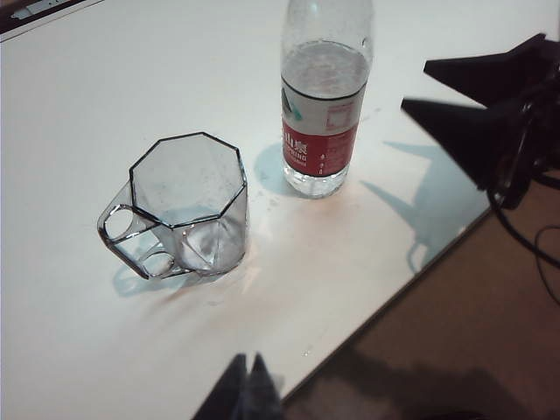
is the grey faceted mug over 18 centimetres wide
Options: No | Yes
No

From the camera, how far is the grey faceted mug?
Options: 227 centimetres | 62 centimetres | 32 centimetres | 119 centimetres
32 centimetres

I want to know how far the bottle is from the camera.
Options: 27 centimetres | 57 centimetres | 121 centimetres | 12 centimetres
27 centimetres

